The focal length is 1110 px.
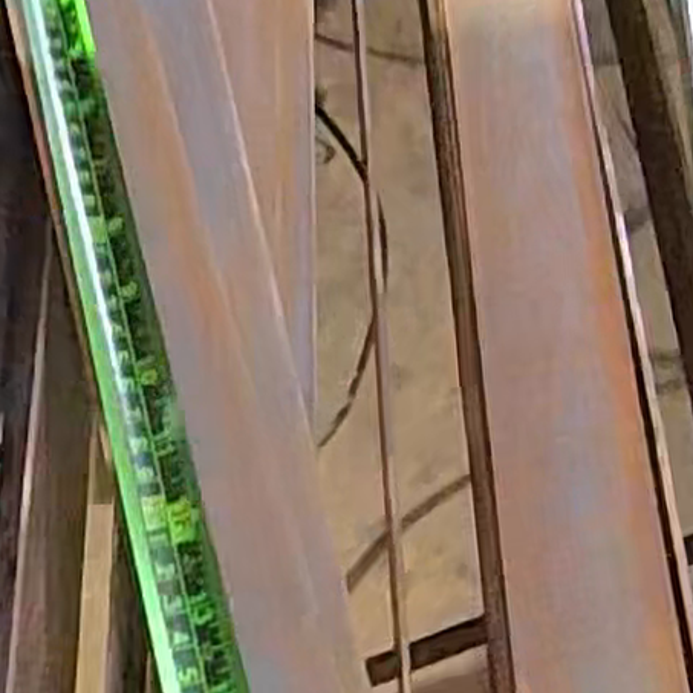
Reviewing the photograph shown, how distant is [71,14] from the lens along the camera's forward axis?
1.341 ft

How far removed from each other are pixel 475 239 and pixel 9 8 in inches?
7.69

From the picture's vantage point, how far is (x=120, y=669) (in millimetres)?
332

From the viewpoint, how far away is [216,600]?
31.8 centimetres

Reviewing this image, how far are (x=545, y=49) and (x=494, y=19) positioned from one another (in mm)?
23

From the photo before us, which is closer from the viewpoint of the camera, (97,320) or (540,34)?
(97,320)

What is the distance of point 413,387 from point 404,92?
528 mm

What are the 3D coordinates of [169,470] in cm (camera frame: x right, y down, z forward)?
(-5.2, 3.7, 33.6)

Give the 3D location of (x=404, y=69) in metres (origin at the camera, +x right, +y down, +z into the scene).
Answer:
(0.098, -0.462, 1.829)

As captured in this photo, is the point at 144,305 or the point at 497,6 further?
the point at 497,6

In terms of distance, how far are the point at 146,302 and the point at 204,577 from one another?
0.299ft

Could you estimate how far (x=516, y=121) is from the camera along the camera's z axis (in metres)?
0.396

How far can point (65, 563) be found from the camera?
1.243 ft

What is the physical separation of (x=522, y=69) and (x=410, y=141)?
1.444m

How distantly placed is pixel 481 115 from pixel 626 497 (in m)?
0.145

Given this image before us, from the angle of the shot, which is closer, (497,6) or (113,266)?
(113,266)

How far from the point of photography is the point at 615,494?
34.9 centimetres

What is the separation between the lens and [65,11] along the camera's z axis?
41.3 cm

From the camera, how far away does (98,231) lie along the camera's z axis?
0.376 meters

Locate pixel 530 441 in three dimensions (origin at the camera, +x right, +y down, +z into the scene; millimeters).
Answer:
(59, 30, 350)

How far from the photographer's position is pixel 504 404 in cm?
35.1
